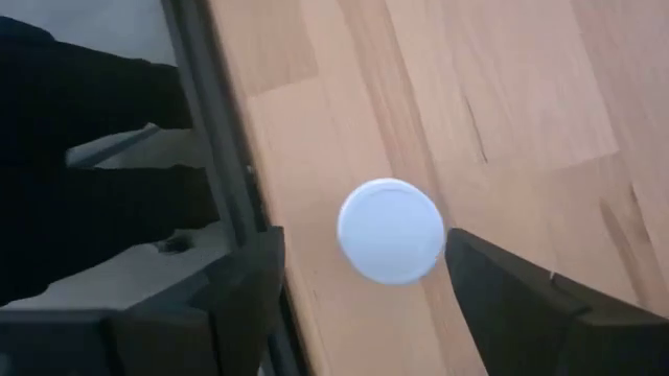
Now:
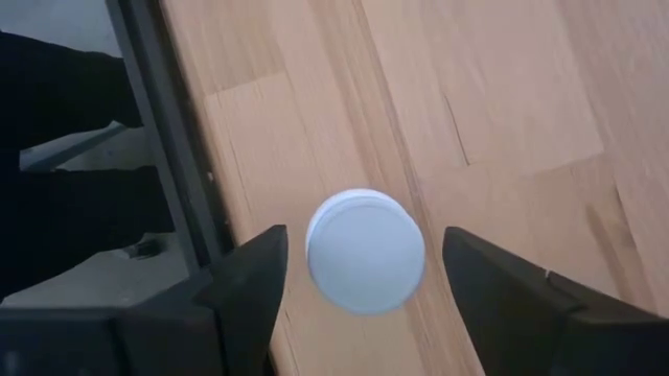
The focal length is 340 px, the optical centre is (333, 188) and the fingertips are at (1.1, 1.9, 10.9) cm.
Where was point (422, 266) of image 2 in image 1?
[441, 246]
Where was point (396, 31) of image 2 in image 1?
[420, 36]
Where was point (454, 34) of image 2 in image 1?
[474, 38]
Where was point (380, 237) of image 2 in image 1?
[404, 218]
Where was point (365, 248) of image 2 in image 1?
[391, 227]
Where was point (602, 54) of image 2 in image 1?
[618, 58]
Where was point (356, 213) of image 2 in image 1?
[384, 196]
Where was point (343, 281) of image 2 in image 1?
[371, 254]
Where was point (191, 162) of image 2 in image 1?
[234, 157]
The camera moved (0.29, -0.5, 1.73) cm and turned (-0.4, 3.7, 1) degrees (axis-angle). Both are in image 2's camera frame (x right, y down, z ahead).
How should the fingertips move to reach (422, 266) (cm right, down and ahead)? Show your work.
In image 1: (441, 246)
Lens distortion: small
Without the rotation = (441, 246) rotated by (0.4, -3.7, -1) degrees = (418, 241)
Disparity in y = 241 - 266 = -25 px
Pixels from centre = 241 - 188 = 53 px
Depth = (focal length * move down - pixels from centre * move ahead) / disparity = (340 * (-0.5) - 53 * 1.73) / (-25) = (-170 - 91.69) / (-25) = -261.69 / (-25) = 10.5 cm
Right of the camera = (x - centre x) * depth / focal length = (422 - 333) * 10.5 / 340 = 2.7 cm
Down from the camera = (y - centre y) * depth / focal length = (266 - 188) * 10.5 / 340 = 2.4 cm
From the fingertips = (right, down, depth) - fingertips = (2.7, 2.4, 10.5) - (1.1, 1.9, 10.9) = (1.6, 0.5, -0.4) cm
Is that point where the fingertips would close? yes
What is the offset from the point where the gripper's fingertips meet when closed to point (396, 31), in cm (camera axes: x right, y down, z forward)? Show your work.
In image 1: (420, 36)
Lens distortion: small
Without the rotation = (420, 36) rotated by (0.4, -3.7, -1) degrees = (395, 34)
Disparity in y = 34 - 31 = 3 px, too small to triangulate
Depth ~ 17.0 cm
Right of the camera = (x - centre x) * depth / focal length = (396 - 333) * 17.0 / 340 = 3.1 cm
Down from the camera = (y - centre y) * depth / focal length = (31 - 188) * 17.0 / 340 = -7.8 cm
From the fingertips = (right, down, depth) - fingertips = (3.1, -7.8, 17.0) - (1.1, 1.9, 10.9) = (2.0, -9.7, 6.1) cm
Is that point where the fingertips would close? no
